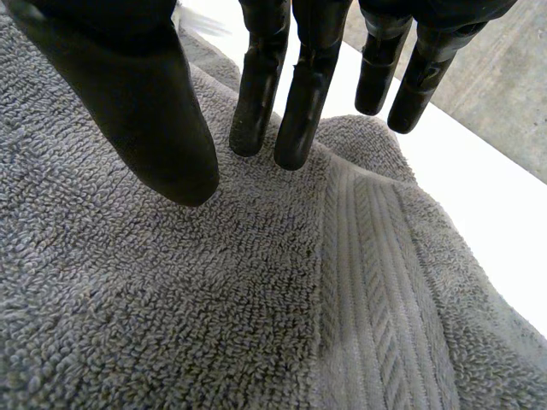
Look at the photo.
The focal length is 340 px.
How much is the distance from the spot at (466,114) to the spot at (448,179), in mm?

218

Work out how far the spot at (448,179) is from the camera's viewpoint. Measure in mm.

389

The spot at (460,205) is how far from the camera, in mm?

360

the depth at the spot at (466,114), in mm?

538

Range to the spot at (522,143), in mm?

487

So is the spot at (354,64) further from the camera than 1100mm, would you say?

No

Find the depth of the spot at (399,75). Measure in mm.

612

